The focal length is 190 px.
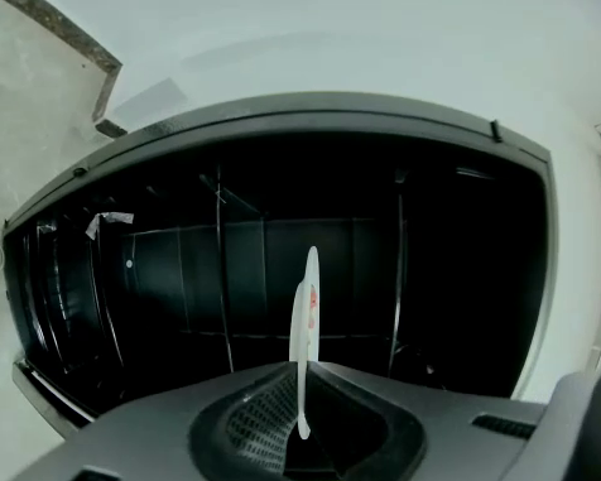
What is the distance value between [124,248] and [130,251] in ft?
0.099

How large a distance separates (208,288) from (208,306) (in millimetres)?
48

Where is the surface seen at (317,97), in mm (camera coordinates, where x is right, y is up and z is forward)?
(11, 99, 120)

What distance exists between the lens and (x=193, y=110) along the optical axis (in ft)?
0.419

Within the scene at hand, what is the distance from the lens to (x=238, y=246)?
435 mm

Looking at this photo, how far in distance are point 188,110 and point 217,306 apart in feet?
1.412

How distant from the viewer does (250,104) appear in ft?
0.405

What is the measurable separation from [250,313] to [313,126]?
1.366 ft

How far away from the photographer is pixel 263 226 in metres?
0.432

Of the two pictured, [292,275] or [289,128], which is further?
[292,275]

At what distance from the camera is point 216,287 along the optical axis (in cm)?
44.2

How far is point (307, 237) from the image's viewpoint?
42.5 centimetres

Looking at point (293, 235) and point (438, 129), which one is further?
point (293, 235)

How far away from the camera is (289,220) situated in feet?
1.402

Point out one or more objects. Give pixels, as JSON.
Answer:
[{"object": "plate", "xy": [303, 316]}]

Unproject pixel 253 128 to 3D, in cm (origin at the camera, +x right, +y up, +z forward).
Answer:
(-3.2, 7.8, 12.3)

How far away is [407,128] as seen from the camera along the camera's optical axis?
11.6cm
